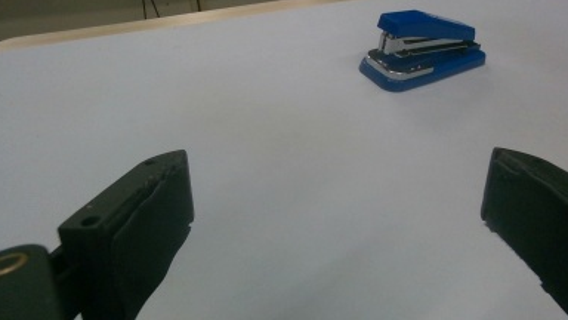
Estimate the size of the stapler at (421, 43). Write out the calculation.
Actual size ≈ 11.5 cm
Opposite edges: (363, 61), (474, 28)
Size in the image = √((474 - 363)² + (61 - 28)²) = 116 px
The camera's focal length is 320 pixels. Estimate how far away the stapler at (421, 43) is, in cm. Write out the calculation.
Distance from the camera = focal length × actual size / size in the image = 320 × 11.5 / 116 = 31.7 cm
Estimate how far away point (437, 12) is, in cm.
44.7
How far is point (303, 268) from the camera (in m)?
0.164
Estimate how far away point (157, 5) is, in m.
1.325
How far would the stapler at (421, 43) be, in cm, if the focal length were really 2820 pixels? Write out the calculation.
Distance from the camera = focal length × actual size / size in the image = 2820 × 11.5 / 116 = 279.6 cm
